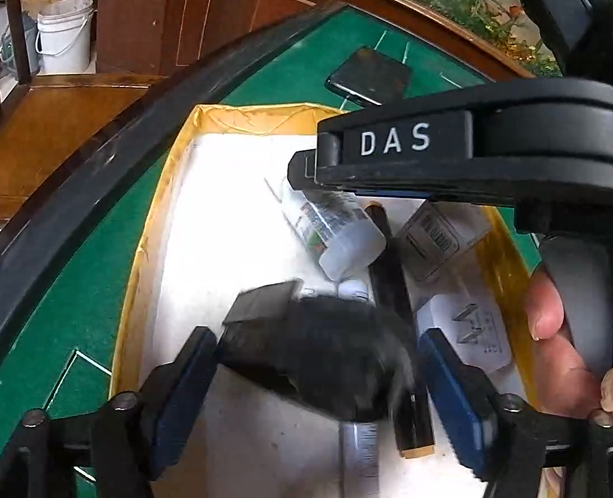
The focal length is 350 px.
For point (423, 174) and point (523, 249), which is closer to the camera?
point (423, 174)

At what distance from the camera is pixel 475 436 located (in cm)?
6.5

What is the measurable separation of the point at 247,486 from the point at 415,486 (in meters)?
0.07

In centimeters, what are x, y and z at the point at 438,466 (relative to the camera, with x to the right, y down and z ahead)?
(6.0, 10.2, 12.9)

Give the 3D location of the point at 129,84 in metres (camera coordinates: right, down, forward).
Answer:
(-0.389, -0.353, 0.617)

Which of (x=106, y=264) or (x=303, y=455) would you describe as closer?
(x=303, y=455)

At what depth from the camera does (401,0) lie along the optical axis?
940mm

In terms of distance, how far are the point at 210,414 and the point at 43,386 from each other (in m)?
0.07

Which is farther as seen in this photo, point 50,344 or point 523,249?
point 523,249

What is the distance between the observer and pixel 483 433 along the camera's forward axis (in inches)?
2.54

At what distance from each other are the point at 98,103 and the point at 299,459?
0.72 m

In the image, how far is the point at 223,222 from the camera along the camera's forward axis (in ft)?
0.55

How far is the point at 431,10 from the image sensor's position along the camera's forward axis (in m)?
0.97

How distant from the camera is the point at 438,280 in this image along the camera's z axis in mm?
184

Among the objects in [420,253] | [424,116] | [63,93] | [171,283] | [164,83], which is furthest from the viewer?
[63,93]

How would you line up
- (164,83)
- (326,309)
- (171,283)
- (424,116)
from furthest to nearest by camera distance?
1. (164,83)
2. (171,283)
3. (326,309)
4. (424,116)

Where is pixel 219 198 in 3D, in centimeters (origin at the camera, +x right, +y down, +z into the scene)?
(-4.6, -2.6, 17.6)

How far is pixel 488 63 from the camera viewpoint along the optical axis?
100.4cm

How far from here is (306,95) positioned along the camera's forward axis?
280mm

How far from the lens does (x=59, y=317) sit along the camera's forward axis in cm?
12.2

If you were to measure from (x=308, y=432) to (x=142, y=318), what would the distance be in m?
0.08

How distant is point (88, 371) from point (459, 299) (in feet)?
0.58

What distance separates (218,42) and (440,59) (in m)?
1.09
